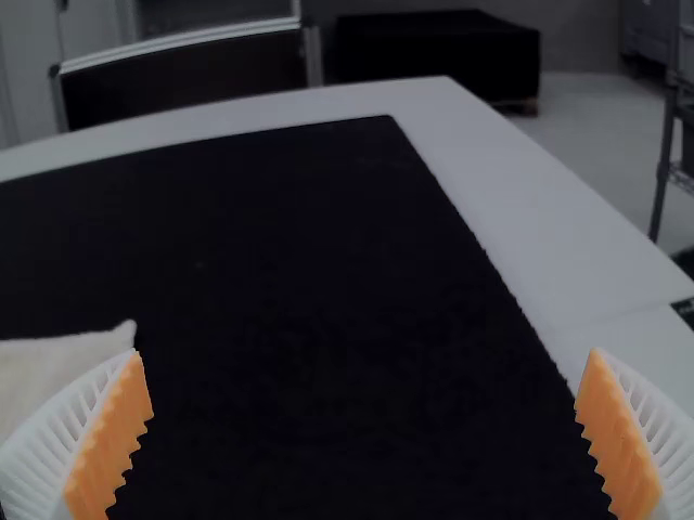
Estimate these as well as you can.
Could you estimate how far pixel (369,215) is from the camera? Answer: Maybe 23.3 inches.
How far off is pixel (290,389) from whoever took this picture? Answer: Around 15.2 inches.
Pixel (296,446) — depth? Answer: Close to 13.4 inches.
What's the distance between pixel (435,434) and pixel (290,389)? Answer: Around 4.0 inches.
How far is pixel (296,446) away from pixel (294,431)? Answer: 0.5 inches or so.
